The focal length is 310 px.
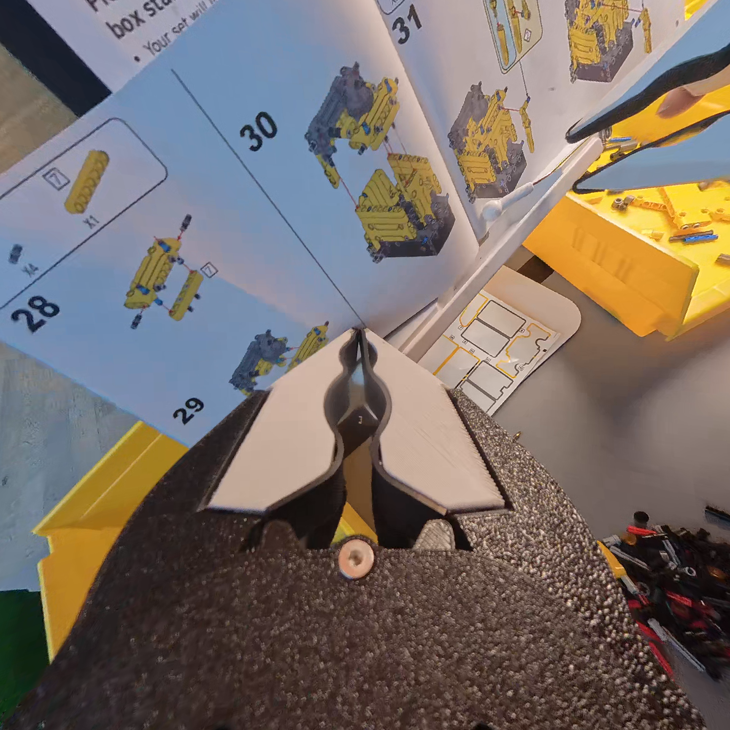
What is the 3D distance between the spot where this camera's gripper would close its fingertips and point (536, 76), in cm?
15.7

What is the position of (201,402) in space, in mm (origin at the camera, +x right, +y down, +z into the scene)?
(-66, 15, 125)

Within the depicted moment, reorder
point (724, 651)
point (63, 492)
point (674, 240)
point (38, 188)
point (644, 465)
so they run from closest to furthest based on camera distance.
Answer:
point (38, 188) → point (724, 651) → point (644, 465) → point (674, 240) → point (63, 492)

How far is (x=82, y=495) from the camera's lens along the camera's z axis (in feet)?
0.944

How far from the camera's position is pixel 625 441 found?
24.7 centimetres

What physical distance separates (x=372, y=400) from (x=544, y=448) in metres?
0.224

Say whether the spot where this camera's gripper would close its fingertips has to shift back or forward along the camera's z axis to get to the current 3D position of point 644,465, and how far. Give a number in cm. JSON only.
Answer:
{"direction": "forward", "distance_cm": 8.4}

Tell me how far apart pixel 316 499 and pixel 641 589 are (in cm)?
26.4

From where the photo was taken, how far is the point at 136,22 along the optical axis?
92 millimetres

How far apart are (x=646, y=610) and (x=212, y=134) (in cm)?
34.7

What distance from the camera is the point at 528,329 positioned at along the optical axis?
0.995ft

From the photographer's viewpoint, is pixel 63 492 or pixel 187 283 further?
pixel 63 492

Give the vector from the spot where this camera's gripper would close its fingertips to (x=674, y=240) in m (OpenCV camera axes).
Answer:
(0.302, -0.108, 0.146)

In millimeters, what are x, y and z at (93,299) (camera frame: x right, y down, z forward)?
(-88, -21, 100)

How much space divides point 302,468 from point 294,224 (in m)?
0.095

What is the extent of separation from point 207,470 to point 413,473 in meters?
0.048

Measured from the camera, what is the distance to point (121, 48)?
92mm

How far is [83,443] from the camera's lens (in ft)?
4.930

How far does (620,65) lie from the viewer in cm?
17.6

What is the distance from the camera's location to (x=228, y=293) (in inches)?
4.61

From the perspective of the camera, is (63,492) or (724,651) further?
(63,492)

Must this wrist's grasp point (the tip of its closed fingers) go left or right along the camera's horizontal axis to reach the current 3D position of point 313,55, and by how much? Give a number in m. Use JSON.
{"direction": "left", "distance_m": 0.018}

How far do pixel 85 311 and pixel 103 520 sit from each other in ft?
1.074

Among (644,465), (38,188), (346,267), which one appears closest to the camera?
(38,188)

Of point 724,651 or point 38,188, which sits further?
point 724,651

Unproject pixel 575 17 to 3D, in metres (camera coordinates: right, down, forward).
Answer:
(0.106, -0.175, 0.154)

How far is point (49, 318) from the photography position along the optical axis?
9.6 centimetres
